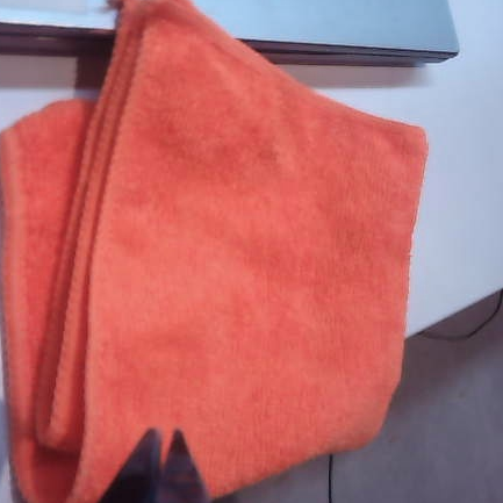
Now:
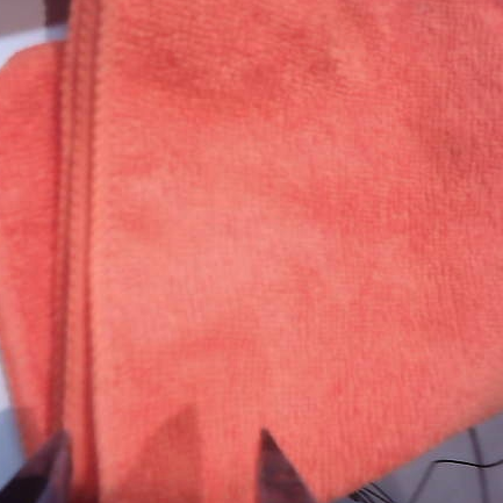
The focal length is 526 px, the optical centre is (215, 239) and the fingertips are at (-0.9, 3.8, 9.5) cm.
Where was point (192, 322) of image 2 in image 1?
[159, 322]
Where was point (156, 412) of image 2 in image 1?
[127, 384]
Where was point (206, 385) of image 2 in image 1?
[163, 372]
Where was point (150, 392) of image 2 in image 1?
[125, 367]
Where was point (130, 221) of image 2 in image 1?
[123, 238]
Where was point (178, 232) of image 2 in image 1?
[155, 254]
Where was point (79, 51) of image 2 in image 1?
[107, 110]
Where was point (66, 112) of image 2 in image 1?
[88, 151]
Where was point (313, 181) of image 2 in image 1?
[252, 236]
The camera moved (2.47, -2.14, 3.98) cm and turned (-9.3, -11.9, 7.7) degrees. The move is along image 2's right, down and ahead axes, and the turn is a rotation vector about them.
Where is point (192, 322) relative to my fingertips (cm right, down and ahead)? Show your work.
Match in image 1: (159, 322)
Lens distortion: small
With the camera's turn undone = (159, 322) rotated by (9.3, 11.9, -7.7) degrees = (274, 235)
Disparity in y = 235 - 322 = -87 px
Pixels from centre = 235 - 239 = -4 px
Depth = (focal length * move down - pixels from centre * move ahead) / disparity = (526 * (-2.14) - (-4) * 3.98) / (-87) = (-1125.64 - (-15.92)) / (-87) = -1109.72 / (-87) = 12.8 cm
Right of the camera = (x - centre x) * depth / focal length = (192 - 215) * 12.8 / 526 = -0.6 cm
Down from the camera = (y - centre y) * depth / focal length = (322 - 239) * 12.8 / 526 = 2.0 cm
Offset = (right, down, depth) - fingertips = (-0.6, 2.0, 12.8) - (-0.9, 3.8, 9.5) = (0.3, -1.8, 3.3) cm
Between the fingers? no
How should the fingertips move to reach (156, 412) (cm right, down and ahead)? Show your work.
Match in image 1: (127, 384)
Lens distortion: small
With the camera's turn undone = (127, 384) rotated by (9.3, 11.9, -7.7) degrees = (252, 297)
Disparity in y = 297 - 412 = -115 px
Pixels from centre = 297 - 239 = 58 px
Depth = (focal length * move down - pixels from centre * move ahead) / disparity = (526 * (-2.14) - 58 * 3.98) / (-115) = (-1125.64 - 230.84) / (-115) = -1356.48 / (-115) = 11.8 cm
Right of the camera = (x - centre x) * depth / focal length = (156 - 215) * 11.8 / 526 = -1.3 cm
Down from the camera = (y - centre y) * depth / focal length = (412 - 239) * 11.8 / 526 = 3.9 cm
Offset = (right, down, depth) - fingertips = (-1.3, 3.9, 11.8) - (-0.9, 3.8, 9.5) = (-0.4, 0.1, 2.3) cm
Between the fingers? no
